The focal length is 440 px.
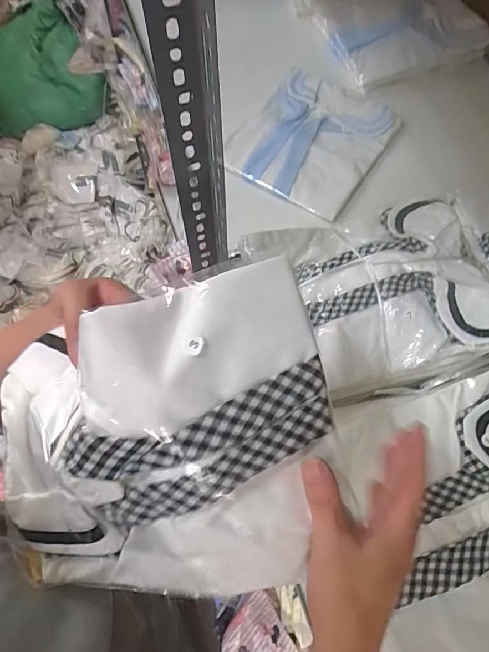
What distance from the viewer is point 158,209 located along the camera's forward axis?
8.152ft

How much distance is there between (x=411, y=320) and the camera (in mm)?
497

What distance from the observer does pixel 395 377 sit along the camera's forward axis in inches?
19.84

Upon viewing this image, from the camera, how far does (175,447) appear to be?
246 mm

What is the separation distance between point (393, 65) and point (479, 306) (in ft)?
2.04

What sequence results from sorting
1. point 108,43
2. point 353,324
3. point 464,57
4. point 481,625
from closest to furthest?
point 481,625, point 353,324, point 464,57, point 108,43

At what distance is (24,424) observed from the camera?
0.30 meters

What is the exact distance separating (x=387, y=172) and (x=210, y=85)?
0.50 m

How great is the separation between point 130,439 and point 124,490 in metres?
0.04

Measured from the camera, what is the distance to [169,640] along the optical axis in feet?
1.48

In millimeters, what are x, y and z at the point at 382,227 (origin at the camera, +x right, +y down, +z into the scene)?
(175, -126, 559)

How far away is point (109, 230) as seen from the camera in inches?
101.41

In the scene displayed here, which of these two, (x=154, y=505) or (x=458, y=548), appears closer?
(x=154, y=505)

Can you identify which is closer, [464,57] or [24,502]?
[24,502]

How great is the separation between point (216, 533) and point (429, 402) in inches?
11.17

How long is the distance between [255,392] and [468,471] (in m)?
0.28

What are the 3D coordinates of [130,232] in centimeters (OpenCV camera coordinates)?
(-65.7, -53.9, 252.7)

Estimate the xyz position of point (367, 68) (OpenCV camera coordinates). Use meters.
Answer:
(0.243, -0.507, 0.867)

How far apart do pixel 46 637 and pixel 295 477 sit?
18.6 centimetres

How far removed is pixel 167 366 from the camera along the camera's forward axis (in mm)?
245

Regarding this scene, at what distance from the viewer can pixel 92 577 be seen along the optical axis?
0.33 meters

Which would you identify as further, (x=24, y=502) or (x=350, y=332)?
(x=350, y=332)

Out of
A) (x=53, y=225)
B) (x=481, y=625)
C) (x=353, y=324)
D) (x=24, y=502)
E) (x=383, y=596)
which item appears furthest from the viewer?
(x=53, y=225)
